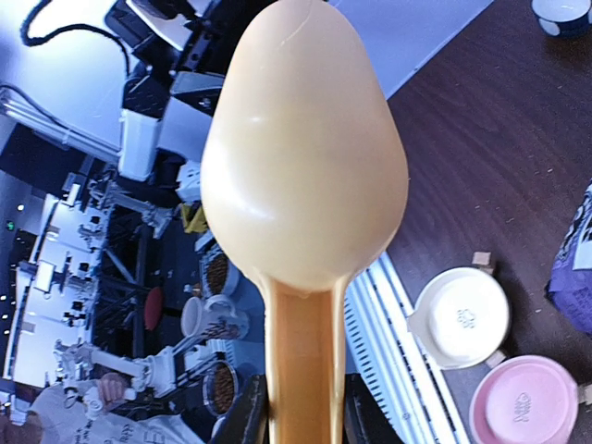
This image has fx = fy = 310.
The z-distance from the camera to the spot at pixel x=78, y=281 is 2.761 m.
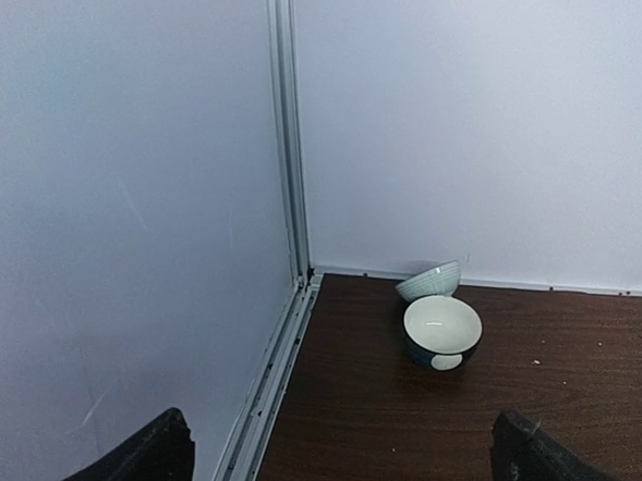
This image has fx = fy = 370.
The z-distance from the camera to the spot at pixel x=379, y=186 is 0.606 m.
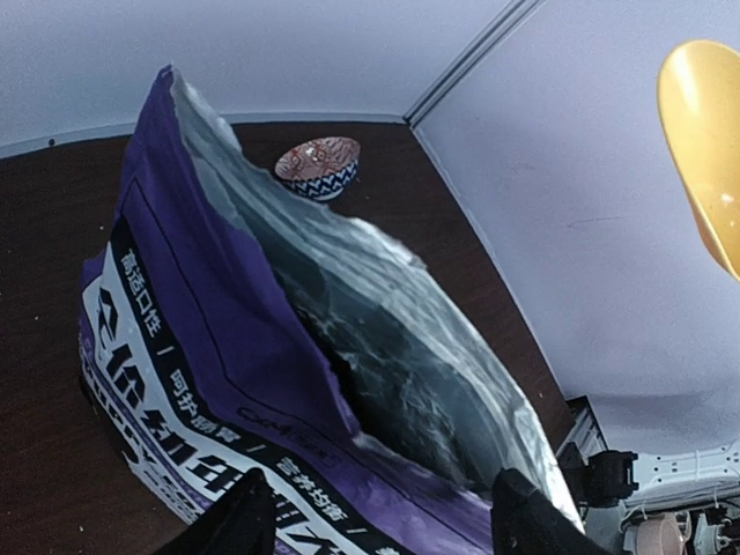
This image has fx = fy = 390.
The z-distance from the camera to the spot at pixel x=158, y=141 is 0.106 m.
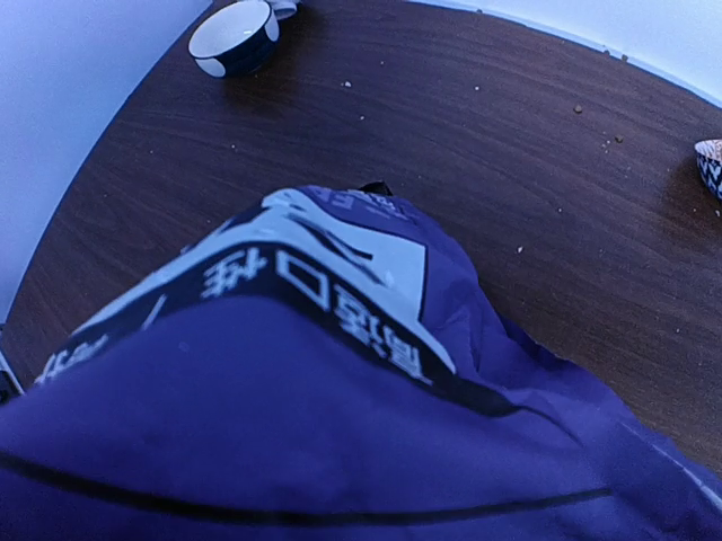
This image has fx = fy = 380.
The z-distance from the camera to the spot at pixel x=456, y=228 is 0.309 m.
